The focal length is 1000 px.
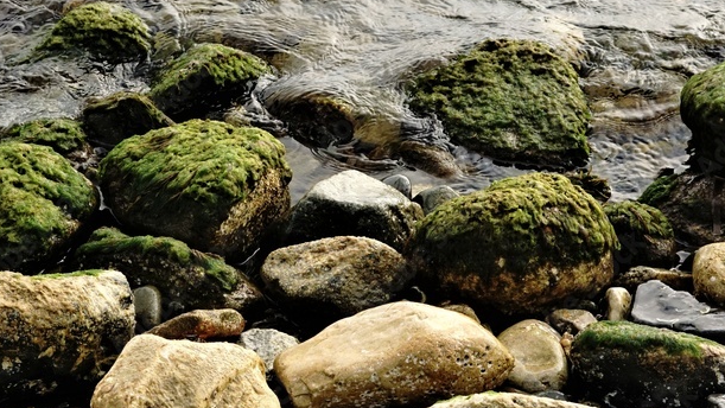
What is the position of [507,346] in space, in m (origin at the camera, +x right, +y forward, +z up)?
(0.71, 4.98, -0.71)

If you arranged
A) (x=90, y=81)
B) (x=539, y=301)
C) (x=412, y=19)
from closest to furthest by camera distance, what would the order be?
(x=539, y=301), (x=90, y=81), (x=412, y=19)

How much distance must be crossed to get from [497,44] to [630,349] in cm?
392

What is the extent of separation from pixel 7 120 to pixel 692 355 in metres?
4.92

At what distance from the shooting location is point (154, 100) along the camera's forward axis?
7128 millimetres

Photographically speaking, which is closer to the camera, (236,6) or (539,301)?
(539,301)

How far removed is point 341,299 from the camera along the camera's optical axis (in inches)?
206

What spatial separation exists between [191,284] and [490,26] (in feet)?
15.1

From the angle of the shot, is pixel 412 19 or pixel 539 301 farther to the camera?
pixel 412 19

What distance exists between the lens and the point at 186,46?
832cm

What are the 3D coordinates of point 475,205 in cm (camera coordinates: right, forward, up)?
(60, 543, -1)

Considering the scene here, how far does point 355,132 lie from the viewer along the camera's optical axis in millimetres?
7325

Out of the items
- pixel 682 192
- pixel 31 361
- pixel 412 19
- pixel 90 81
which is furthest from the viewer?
pixel 412 19

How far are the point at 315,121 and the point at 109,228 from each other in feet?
7.03

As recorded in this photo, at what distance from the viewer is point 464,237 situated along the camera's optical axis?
5.31 metres

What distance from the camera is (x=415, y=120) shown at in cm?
747

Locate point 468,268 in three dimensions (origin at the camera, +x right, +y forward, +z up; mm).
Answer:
(551, 5278, -340)

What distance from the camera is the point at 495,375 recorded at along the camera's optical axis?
4.54 meters

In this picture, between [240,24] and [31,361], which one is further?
[240,24]

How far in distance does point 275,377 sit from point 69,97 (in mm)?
3767

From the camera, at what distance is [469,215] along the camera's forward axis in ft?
17.7

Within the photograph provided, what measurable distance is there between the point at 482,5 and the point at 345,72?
196 cm

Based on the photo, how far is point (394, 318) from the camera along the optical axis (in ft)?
15.0
